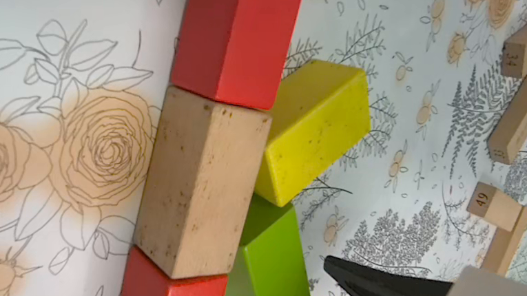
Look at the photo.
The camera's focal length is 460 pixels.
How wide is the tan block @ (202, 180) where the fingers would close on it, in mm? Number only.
39

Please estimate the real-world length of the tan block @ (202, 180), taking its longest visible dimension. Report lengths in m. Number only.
0.059

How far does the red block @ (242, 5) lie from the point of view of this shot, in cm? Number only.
14.7

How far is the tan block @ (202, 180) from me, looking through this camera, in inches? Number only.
6.2

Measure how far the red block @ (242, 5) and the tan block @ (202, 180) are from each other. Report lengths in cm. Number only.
5.5

